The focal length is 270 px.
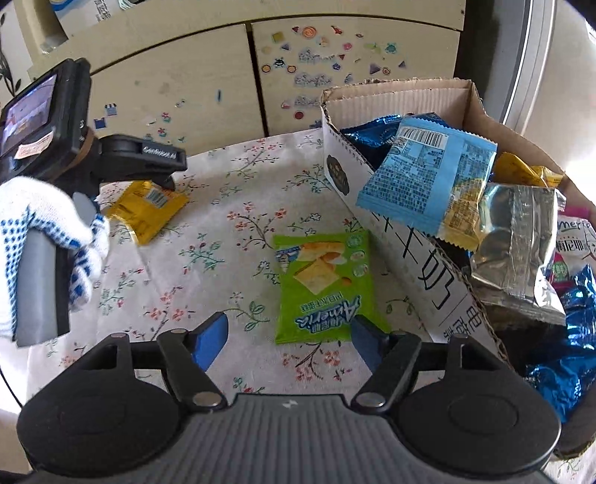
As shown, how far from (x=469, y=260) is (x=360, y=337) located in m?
0.074

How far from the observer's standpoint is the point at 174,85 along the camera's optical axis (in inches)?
9.92

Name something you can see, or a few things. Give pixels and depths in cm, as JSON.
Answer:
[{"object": "green cracker packet", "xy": [322, 286], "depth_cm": 18.1}, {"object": "cardboard box", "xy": [405, 255], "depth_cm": 16.1}, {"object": "yellow snack packet", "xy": [146, 208], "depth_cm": 24.8}]

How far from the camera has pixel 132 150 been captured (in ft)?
0.584

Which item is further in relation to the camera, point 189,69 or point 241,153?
point 241,153

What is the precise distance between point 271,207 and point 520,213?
7.92 inches

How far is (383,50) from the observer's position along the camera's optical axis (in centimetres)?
24.4

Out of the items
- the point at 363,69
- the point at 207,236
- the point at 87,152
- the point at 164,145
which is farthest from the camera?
the point at 363,69

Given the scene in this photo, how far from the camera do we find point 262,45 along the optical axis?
0.233m

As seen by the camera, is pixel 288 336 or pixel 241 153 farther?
pixel 241 153

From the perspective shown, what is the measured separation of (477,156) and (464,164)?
1.4cm

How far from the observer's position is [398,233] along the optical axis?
16.2 cm

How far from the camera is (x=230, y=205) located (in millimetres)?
260

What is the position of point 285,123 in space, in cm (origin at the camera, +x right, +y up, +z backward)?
(-0.6, 16.2, -32.0)

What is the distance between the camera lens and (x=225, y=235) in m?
0.237

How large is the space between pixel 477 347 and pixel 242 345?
0.466ft

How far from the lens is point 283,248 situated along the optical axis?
212 millimetres

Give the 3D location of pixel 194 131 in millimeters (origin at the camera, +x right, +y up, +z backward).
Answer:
(-122, 151, -308)
